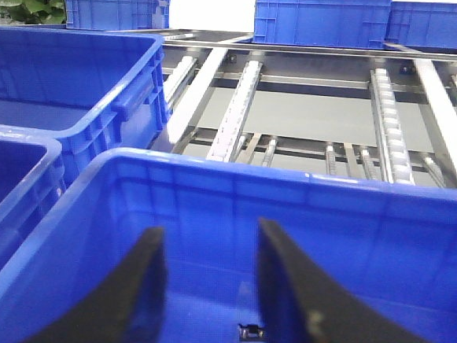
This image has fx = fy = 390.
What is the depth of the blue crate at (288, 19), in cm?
127.3
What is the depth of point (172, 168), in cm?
39.6
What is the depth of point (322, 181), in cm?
35.9
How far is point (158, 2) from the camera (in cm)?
187.8
